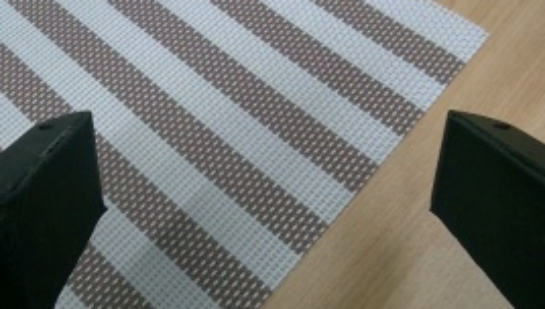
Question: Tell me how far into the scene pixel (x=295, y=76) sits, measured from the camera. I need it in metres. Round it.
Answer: Roughly 0.14 m.

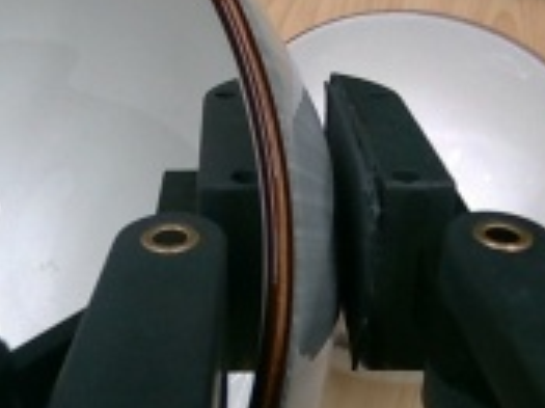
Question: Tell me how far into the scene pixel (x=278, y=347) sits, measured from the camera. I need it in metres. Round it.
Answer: Roughly 0.08 m.

